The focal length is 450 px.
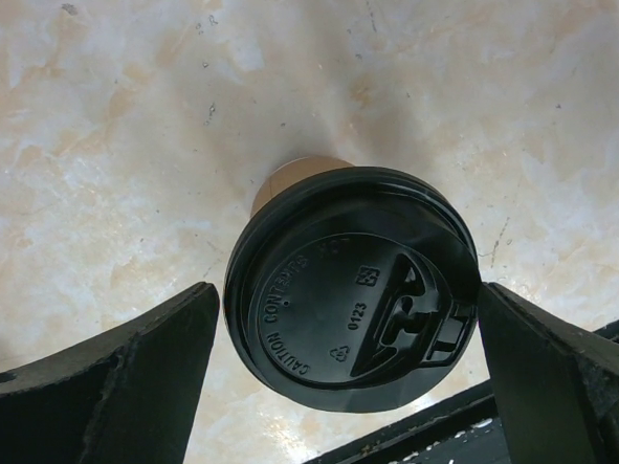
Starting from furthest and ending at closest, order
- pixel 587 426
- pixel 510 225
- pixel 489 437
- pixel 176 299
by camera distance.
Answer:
1. pixel 489 437
2. pixel 510 225
3. pixel 176 299
4. pixel 587 426

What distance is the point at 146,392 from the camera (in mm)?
100

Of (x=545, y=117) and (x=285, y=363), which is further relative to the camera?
(x=545, y=117)

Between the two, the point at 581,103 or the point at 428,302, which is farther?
the point at 581,103

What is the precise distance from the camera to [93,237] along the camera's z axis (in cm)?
23.9

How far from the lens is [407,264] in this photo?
0.136 meters

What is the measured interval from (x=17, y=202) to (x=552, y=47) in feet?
0.896

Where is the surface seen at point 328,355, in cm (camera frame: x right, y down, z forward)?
(0.6, 4.0, 14.7)

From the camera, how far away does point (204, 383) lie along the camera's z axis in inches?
10.97

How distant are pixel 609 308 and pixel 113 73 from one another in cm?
31.7

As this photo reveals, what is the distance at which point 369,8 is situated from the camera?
0.672 ft

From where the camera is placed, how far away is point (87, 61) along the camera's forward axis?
207mm

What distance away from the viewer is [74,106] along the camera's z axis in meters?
0.214

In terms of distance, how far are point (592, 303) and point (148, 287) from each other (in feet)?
0.890

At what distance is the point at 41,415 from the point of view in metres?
0.067

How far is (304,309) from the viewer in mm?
140

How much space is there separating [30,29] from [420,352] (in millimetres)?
206

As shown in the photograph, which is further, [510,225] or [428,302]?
[510,225]

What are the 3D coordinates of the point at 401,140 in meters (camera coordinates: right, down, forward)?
(0.047, -0.047, 0.229)

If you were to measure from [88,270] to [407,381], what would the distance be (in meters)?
0.178

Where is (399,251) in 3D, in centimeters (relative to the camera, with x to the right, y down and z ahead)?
(2.7, 0.6, 13.4)

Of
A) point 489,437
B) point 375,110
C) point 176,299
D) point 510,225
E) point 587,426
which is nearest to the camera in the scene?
point 587,426

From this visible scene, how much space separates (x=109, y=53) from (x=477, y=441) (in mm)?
329
